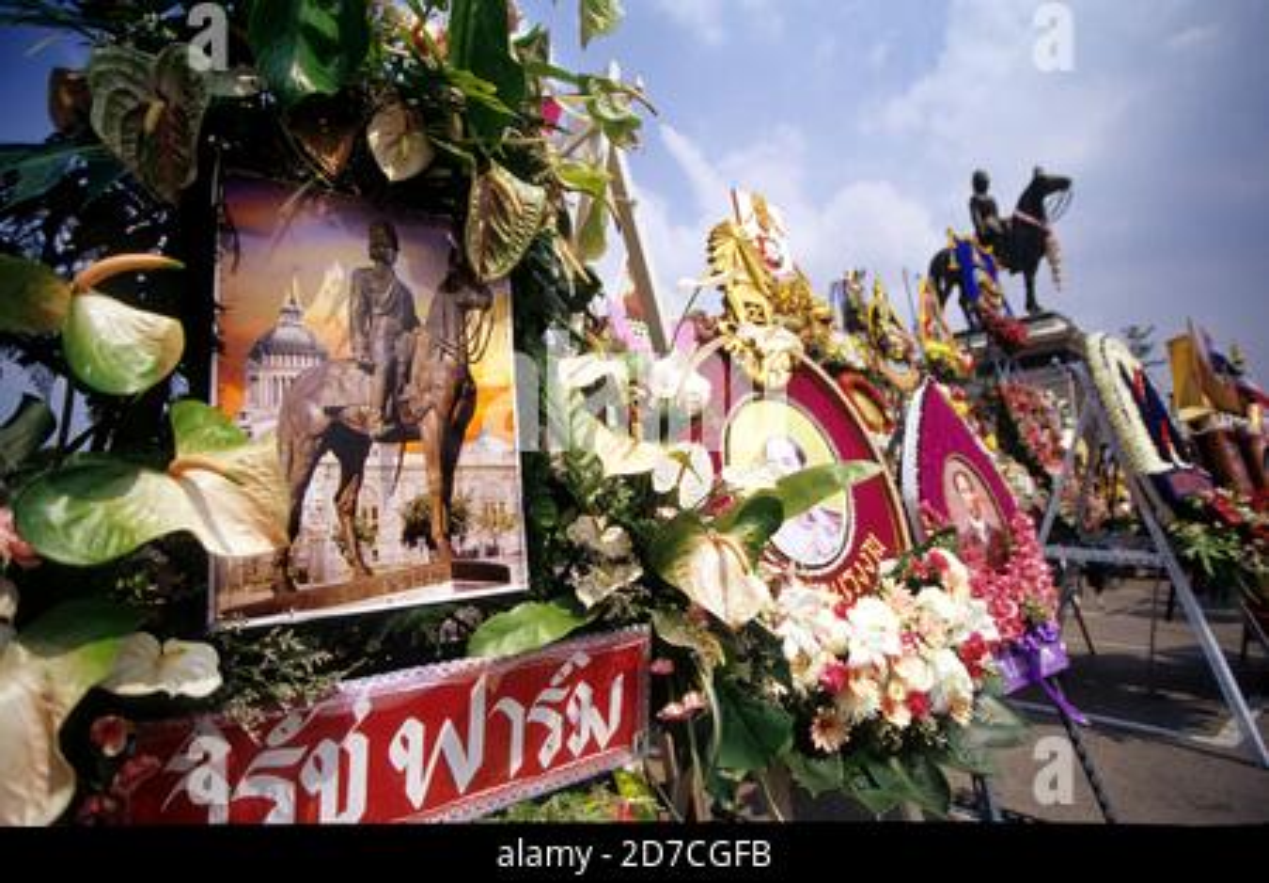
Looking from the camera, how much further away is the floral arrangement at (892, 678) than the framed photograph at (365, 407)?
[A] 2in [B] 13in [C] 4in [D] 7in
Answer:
[B]
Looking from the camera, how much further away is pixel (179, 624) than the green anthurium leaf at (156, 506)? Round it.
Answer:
4in
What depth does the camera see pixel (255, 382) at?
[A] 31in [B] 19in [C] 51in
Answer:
[A]
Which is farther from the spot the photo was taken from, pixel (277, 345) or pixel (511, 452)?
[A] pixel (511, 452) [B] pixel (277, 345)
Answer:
[A]
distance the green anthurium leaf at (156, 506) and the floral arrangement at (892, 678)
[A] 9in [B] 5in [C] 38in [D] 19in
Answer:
[C]
